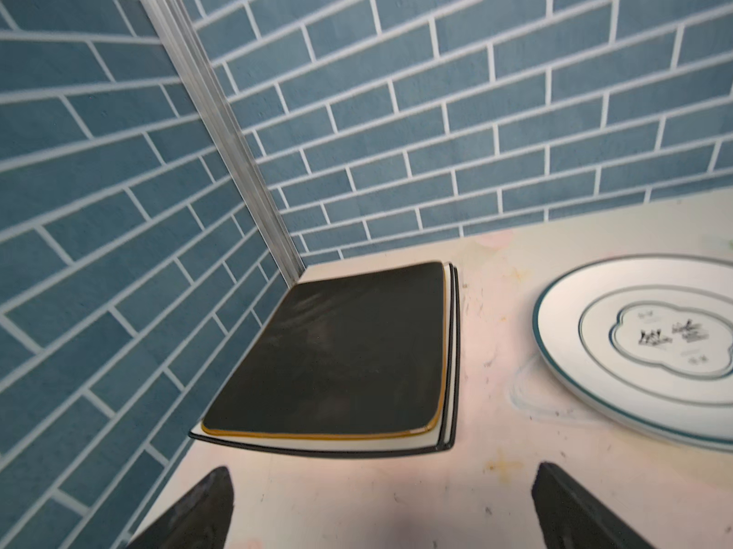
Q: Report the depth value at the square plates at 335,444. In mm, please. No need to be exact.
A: ~208 mm
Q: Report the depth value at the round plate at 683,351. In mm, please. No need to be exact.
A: ~220 mm
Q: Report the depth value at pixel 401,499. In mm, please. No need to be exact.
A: ~202 mm
